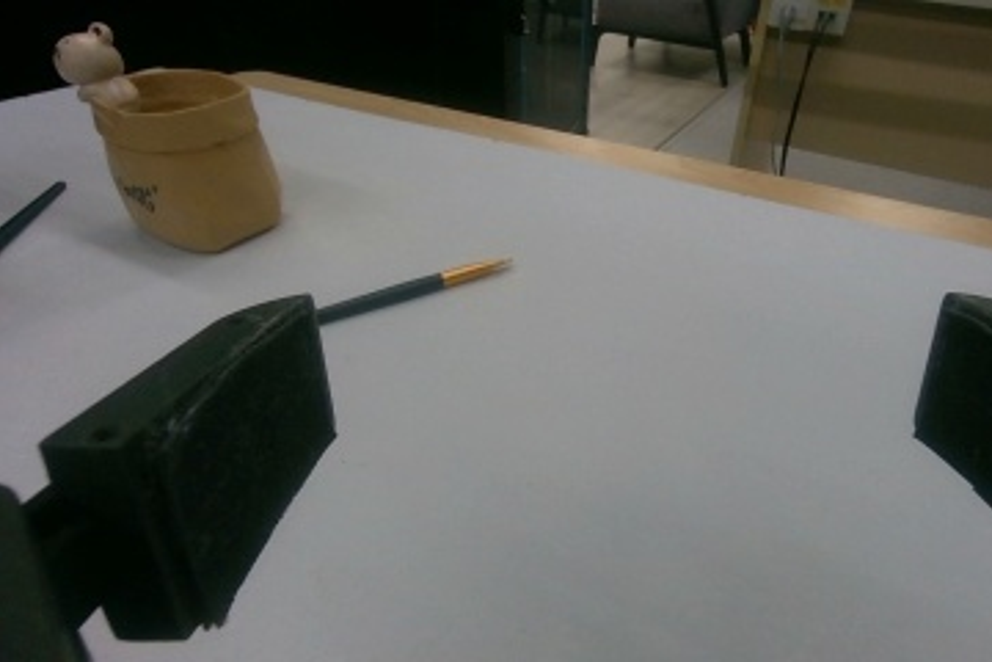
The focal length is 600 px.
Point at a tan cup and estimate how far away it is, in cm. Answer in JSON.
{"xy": [188, 161], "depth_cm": 29.7}
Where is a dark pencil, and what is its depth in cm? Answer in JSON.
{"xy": [400, 293], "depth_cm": 29.7}
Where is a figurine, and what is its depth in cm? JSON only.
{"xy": [89, 62], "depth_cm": 28.5}
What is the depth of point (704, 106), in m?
2.942
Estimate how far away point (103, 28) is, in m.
0.290
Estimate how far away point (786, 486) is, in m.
0.215
